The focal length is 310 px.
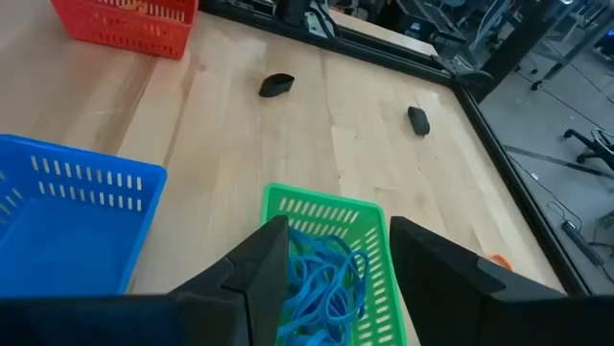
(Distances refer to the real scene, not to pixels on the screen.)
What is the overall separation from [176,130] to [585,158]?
3557 millimetres

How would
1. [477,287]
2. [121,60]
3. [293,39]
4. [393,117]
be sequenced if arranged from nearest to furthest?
[477,287]
[121,60]
[393,117]
[293,39]

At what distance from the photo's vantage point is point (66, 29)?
36.7 cm

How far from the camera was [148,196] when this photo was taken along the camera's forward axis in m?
0.250

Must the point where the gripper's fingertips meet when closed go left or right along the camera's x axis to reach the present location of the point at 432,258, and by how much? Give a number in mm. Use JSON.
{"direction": "right", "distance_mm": 20}

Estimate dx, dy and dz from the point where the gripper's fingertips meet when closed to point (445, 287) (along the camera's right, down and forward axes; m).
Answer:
(0.021, 0.008, -0.038)

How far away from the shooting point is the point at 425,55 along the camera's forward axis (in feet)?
2.249

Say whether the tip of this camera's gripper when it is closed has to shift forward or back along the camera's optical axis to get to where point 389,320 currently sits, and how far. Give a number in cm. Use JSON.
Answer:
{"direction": "forward", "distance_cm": 12.6}

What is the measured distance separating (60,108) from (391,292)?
1.149ft

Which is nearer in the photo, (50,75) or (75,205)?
(75,205)

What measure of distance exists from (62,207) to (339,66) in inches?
17.53

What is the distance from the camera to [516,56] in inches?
60.05

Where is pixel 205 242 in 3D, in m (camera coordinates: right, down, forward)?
(-0.089, 0.061, 0.271)

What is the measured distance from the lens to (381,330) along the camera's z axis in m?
0.239

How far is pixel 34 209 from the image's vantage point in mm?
236

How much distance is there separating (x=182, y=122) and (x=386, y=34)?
21.75 inches

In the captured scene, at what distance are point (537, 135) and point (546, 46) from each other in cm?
123.6

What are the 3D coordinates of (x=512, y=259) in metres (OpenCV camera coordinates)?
(0.263, 0.112, 0.393)

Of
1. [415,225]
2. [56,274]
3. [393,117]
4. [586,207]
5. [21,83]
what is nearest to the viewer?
[415,225]

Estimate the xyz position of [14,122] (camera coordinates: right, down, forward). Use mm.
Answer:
(-262, -45, 276)

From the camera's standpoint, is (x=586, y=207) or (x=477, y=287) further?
(x=586, y=207)

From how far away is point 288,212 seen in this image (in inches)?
11.09

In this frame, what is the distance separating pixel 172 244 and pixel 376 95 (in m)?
0.402

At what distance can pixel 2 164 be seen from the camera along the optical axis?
8.31 inches

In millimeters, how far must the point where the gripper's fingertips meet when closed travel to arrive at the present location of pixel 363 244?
193

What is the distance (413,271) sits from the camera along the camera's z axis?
8.6 cm

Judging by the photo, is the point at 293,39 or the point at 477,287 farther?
the point at 293,39
